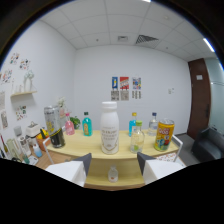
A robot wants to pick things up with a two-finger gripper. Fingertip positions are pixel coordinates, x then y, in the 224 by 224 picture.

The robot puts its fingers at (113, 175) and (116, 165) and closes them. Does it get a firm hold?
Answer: Yes

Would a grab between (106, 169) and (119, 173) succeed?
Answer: Yes

